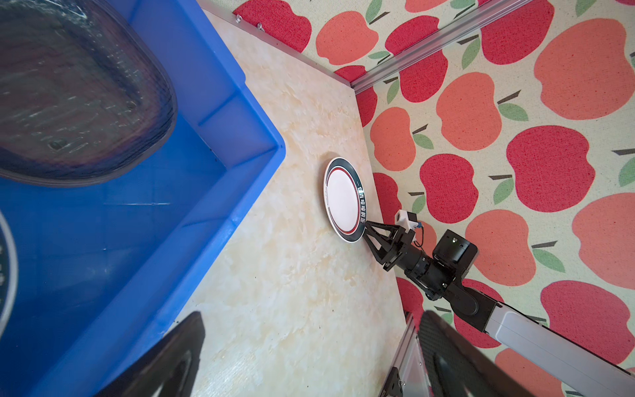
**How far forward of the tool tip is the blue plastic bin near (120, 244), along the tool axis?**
9.6cm.

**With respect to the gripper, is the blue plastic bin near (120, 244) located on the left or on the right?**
Left.

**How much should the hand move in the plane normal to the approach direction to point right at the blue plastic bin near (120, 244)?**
Left by 16.7cm, down by 3.7cm.

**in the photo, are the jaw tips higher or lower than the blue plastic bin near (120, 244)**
Lower.

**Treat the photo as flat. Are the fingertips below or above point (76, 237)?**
Below.

